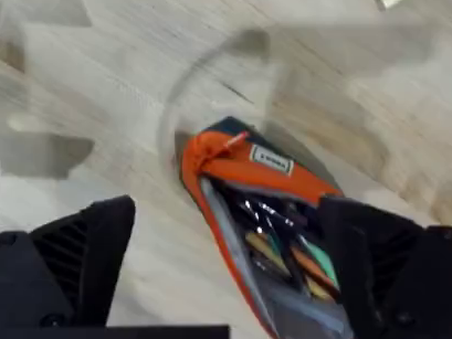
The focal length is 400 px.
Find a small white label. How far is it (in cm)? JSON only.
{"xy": [264, 156], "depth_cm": 33.1}
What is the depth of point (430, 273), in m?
0.124
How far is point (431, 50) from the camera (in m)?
0.346
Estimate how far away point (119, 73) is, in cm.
36.3
